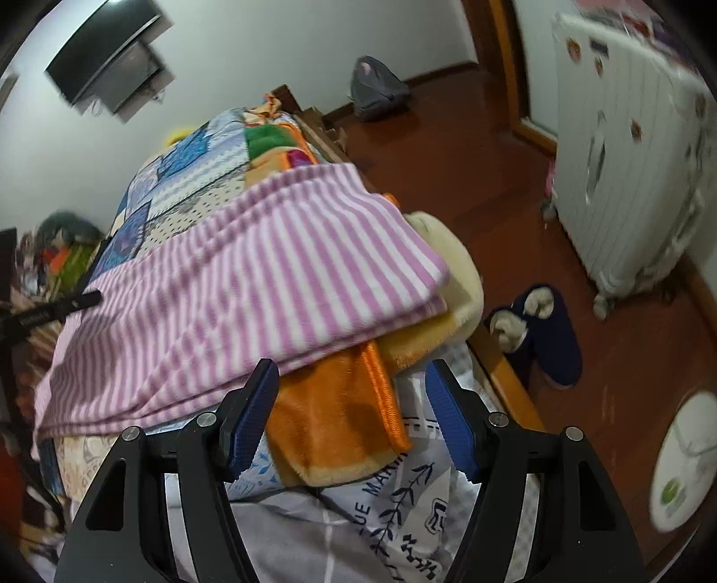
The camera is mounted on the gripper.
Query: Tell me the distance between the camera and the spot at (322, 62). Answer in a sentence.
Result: The distance between the lens and the spot at (322, 62) is 47.2 inches.
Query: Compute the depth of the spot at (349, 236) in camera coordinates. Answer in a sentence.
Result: In camera coordinates, the spot at (349, 236) has a depth of 8.2 inches.
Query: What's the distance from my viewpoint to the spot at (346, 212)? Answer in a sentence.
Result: Seen from the camera, the spot at (346, 212) lies at a depth of 9.0 inches.
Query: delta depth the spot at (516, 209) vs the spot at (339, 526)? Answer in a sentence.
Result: The additional distance from the camera to the spot at (516, 209), beyond the spot at (339, 526), is 23.8 inches.
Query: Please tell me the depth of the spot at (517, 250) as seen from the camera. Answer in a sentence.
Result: The spot at (517, 250) sits 26.6 inches from the camera.
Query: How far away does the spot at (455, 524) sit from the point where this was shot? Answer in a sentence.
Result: The image puts the spot at (455, 524) at a depth of 5.5 inches.
